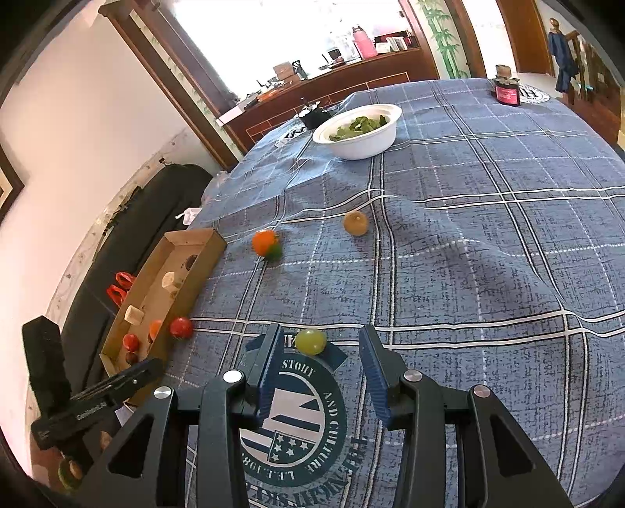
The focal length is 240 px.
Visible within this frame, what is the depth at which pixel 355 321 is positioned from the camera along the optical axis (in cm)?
19.4

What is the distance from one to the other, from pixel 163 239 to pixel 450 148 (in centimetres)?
56.5

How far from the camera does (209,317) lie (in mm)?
285

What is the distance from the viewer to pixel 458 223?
204mm

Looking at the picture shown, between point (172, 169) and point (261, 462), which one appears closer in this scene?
point (261, 462)

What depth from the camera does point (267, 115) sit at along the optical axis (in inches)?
44.25

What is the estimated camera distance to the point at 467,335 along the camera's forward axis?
145mm

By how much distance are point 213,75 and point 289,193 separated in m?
1.518

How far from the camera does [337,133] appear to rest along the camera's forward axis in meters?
0.344

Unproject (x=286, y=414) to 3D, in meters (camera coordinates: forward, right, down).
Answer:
(0.169, -0.026, 0.118)

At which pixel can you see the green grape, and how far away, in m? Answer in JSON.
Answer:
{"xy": [311, 341], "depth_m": 0.184}

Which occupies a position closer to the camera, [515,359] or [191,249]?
[515,359]

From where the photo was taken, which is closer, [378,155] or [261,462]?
[261,462]

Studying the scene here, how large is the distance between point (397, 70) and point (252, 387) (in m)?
1.242

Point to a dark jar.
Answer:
[507,91]

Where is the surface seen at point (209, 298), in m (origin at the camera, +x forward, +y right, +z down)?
(0.307, -0.151, 0.041)

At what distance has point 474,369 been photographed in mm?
128

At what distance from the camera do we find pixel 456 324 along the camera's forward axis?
0.154 metres

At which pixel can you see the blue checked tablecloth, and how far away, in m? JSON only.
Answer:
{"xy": [488, 250], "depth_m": 0.153}

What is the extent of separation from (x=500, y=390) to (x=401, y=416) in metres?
0.108
